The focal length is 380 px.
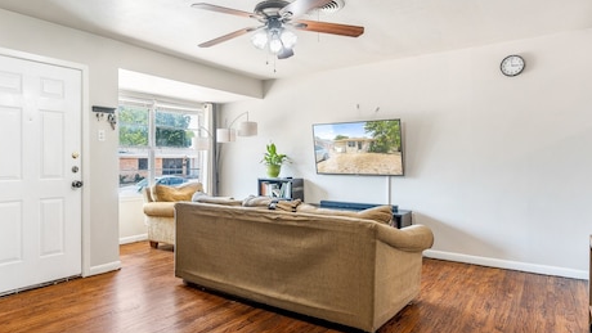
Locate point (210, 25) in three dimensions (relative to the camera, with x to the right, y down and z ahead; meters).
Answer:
(-0.81, -1.34, 3.51)

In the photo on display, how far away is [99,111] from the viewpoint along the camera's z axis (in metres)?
3.84

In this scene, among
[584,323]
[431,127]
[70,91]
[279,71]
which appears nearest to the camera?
[584,323]

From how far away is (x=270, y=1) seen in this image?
2569 mm

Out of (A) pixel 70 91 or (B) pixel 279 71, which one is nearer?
(A) pixel 70 91

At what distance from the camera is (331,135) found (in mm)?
5296

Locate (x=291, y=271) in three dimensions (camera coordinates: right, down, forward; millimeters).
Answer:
(-39, 790, 2811)

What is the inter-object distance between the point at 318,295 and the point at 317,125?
311cm

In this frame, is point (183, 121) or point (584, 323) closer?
point (584, 323)

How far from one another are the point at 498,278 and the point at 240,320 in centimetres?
273

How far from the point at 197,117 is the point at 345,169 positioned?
2.89 meters

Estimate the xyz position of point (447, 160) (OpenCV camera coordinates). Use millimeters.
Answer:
(1799, -77, 4595)

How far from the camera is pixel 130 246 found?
16.8 ft

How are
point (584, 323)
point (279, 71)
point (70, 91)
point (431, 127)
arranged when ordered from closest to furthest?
point (584, 323)
point (70, 91)
point (431, 127)
point (279, 71)

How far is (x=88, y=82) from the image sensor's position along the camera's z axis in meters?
3.75

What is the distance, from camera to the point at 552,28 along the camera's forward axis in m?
3.84

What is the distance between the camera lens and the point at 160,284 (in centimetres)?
352

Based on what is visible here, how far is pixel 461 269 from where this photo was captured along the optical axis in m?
4.24

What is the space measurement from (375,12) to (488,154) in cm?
217

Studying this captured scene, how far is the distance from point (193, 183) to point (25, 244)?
2.60 m

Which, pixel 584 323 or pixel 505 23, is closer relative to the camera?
pixel 584 323

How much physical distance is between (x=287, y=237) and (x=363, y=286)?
0.65 metres

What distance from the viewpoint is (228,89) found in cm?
552
